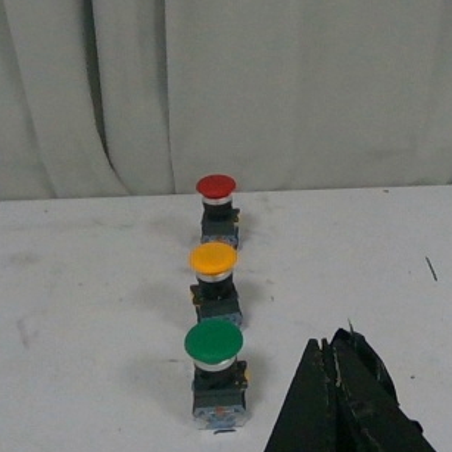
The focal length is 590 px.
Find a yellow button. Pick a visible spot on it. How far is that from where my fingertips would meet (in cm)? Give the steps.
Where the fingertips would meet: at (302, 350), depth ≈ 10.0 cm
Yellow button: at (214, 256), depth ≈ 46.4 cm
Ahead = object depth - fingertip depth = 46.4 - 10.0 = 36.4 cm
Right of the fingertips ≈ -4.1 cm
Down from the fingertips ≈ 0.7 cm
Straight-line distance = √(ahead² + right² + down²) = √(36.4² + (-4.1)² + 0.7²) = 36.6 cm
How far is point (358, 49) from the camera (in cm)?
58.8
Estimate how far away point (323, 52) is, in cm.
58.9
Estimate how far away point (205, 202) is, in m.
0.564
